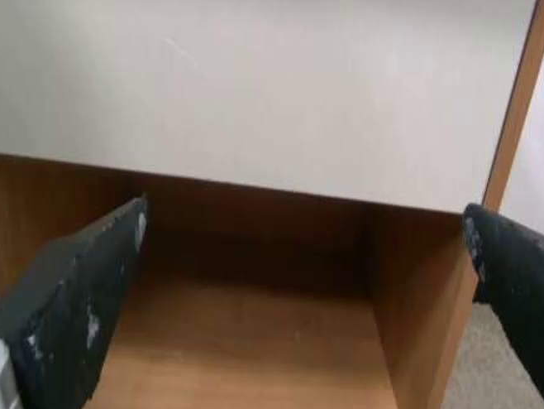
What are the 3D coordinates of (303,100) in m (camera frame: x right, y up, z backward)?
(0.020, 0.049, -0.256)

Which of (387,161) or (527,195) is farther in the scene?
(527,195)

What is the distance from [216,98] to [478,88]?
0.168m

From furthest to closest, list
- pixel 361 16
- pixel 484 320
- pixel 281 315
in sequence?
pixel 484 320, pixel 281 315, pixel 361 16

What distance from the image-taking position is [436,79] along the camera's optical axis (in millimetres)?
253

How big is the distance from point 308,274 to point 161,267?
0.207 meters

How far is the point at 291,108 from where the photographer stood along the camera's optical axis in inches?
10.16

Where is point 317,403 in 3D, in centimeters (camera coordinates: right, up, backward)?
(4.8, -15.6, -41.9)

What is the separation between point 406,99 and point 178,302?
0.356m

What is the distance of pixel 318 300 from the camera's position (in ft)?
1.769

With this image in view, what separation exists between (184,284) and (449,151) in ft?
1.216

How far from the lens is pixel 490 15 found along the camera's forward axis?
240 mm

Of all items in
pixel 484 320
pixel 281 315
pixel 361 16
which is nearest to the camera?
pixel 361 16

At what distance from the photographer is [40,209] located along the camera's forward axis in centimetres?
36.2

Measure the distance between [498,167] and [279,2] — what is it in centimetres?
17.4

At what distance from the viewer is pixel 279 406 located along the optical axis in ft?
1.348

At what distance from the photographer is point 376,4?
23.6 centimetres

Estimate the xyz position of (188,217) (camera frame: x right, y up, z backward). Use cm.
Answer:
(-13.0, -1.5, -62.8)

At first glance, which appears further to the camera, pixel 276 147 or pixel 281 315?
pixel 281 315

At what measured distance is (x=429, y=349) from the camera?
37.0 cm

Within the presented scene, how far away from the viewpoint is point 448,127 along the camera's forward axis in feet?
0.873

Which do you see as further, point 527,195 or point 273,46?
point 527,195

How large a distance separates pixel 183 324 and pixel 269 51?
0.313m
